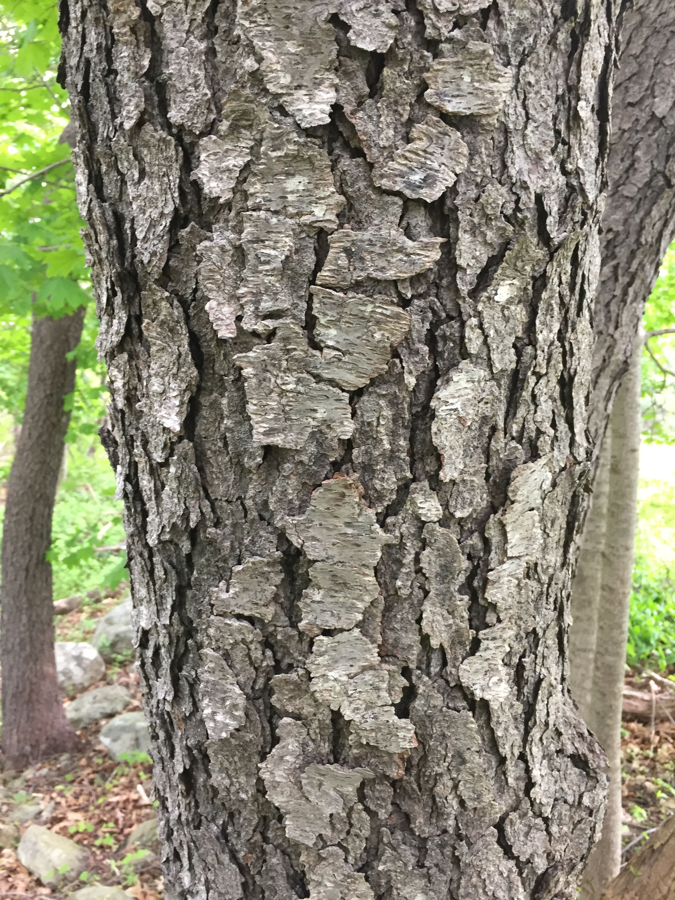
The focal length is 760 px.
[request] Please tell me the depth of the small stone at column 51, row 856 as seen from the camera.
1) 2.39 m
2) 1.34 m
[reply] 1
